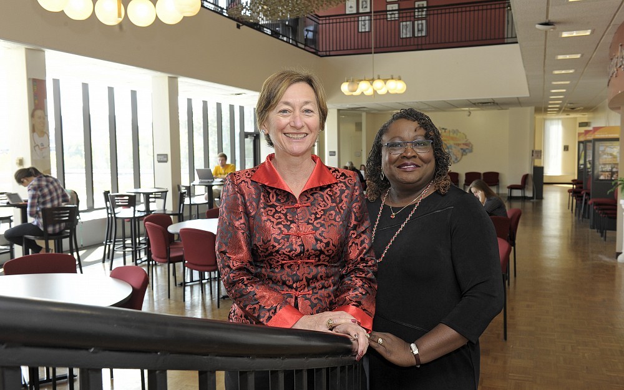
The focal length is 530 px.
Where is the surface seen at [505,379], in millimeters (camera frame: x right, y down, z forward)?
(1518, 1452, 4141)

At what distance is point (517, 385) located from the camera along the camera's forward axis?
403 cm

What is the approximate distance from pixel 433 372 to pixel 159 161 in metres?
9.89

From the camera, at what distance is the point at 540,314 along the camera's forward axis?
5.86 metres

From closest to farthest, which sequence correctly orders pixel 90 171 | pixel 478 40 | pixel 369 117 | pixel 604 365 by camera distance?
1. pixel 604 365
2. pixel 90 171
3. pixel 478 40
4. pixel 369 117

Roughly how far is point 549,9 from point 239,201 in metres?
5.37

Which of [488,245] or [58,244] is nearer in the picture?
[488,245]

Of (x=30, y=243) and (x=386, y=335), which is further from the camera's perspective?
(x=30, y=243)

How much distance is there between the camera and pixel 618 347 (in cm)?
482

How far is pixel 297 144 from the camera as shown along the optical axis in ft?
5.39

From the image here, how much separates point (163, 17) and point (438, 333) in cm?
437

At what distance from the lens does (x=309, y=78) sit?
1.68 metres

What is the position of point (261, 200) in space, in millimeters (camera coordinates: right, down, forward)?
(-158, 17, 1634)

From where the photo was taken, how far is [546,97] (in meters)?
15.8

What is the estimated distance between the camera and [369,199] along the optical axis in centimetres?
197

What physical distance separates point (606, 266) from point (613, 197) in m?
4.72

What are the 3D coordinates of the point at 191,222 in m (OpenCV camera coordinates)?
(-1.59, 0.36, 6.95)

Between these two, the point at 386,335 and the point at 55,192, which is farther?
the point at 55,192

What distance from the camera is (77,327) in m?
0.67

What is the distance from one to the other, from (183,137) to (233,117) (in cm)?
256

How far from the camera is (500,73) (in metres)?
14.4

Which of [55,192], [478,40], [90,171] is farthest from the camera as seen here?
[478,40]

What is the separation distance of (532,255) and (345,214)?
8375mm
